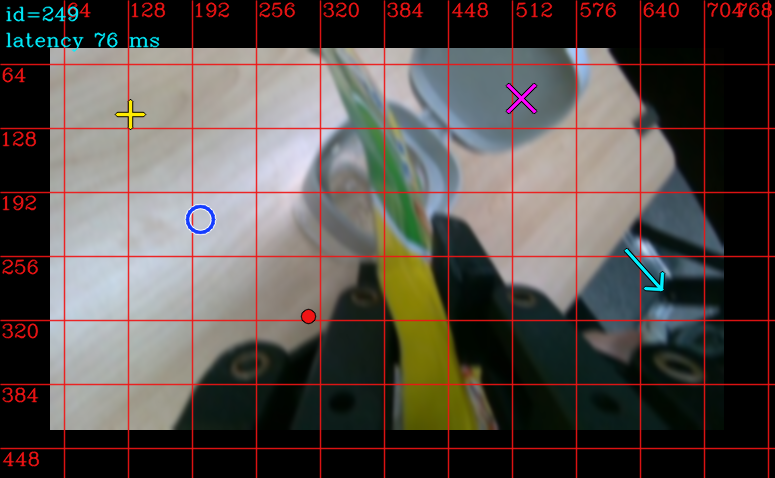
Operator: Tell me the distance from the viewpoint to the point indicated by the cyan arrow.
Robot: About 132.7 centimetres.
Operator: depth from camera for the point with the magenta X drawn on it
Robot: About 15.8 centimetres.
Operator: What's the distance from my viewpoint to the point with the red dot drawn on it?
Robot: About 25.9 centimetres.
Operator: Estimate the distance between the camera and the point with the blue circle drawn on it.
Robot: About 24.2 centimetres.
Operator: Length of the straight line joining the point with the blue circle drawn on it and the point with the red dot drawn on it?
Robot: About 10.3 centimetres.
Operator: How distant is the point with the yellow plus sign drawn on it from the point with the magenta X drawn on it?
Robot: About 25.2 centimetres.
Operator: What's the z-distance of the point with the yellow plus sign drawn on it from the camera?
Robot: About 23.6 centimetres.
